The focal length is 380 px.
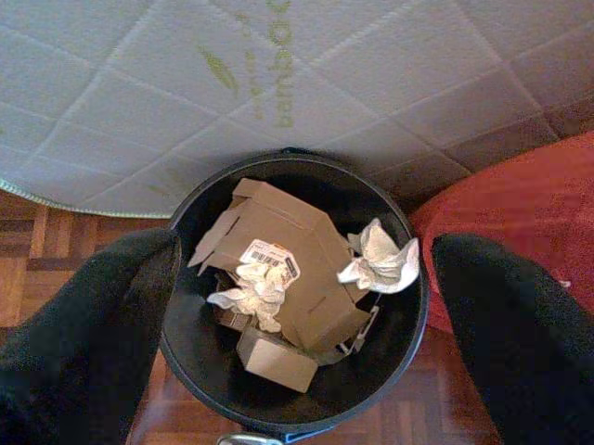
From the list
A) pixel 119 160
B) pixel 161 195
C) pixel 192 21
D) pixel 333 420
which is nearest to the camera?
pixel 192 21

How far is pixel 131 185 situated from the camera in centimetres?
56.1

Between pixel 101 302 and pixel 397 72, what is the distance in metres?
0.291

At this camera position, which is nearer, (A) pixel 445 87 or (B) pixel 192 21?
(B) pixel 192 21

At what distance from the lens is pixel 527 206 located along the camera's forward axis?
251 millimetres

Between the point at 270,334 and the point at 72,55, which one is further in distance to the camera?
the point at 270,334

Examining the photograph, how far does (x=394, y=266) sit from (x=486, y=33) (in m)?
0.226

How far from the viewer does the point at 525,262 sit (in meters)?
0.075

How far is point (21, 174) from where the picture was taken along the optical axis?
0.505 m

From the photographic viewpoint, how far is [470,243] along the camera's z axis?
89 mm

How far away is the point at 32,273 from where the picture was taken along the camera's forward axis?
69.0 centimetres

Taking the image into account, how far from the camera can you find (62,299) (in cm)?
6.3

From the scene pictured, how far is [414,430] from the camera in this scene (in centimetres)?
63.7

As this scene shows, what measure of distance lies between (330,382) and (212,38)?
367mm

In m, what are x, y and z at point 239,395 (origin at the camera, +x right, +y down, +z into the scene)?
(-0.062, 0.191, 0.403)

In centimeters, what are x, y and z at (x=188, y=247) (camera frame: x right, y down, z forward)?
(-13.5, 3.6, 46.8)

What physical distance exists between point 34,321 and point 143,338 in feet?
0.076

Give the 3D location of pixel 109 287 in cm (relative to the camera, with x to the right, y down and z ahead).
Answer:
(-3.3, 1.2, 6.7)

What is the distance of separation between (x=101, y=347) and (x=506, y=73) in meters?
0.342

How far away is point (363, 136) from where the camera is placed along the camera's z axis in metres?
0.406

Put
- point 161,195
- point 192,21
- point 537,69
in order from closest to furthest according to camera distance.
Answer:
point 192,21
point 537,69
point 161,195

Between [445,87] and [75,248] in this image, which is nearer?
[445,87]

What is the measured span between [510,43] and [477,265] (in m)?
0.257
